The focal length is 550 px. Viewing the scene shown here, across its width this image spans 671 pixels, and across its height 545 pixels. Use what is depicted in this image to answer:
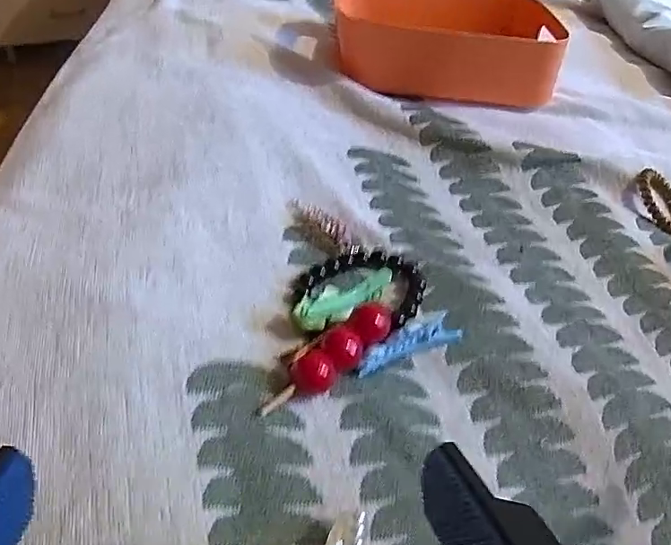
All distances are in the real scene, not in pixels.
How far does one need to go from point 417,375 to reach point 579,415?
8.3 centimetres

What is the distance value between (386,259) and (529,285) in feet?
0.281

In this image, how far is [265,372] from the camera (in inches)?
9.30

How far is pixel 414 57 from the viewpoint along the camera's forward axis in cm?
41.0

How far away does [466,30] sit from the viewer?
1.687 ft

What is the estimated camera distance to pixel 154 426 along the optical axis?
0.679ft

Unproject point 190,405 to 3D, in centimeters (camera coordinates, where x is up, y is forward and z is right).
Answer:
(-5.5, 21.7, -5.8)

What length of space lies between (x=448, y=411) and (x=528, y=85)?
302 mm

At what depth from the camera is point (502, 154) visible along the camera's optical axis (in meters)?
0.374

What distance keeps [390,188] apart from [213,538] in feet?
0.789

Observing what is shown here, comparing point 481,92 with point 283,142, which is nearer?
point 283,142

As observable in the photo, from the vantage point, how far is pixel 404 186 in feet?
1.172

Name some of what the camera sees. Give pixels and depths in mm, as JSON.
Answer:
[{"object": "orange bin", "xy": [451, 42], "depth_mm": 394}]

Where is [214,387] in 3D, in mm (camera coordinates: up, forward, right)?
(-48, 225, -50)

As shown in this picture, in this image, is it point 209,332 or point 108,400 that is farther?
point 209,332

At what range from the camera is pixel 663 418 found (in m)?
0.238

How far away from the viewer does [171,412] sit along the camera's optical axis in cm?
21.3
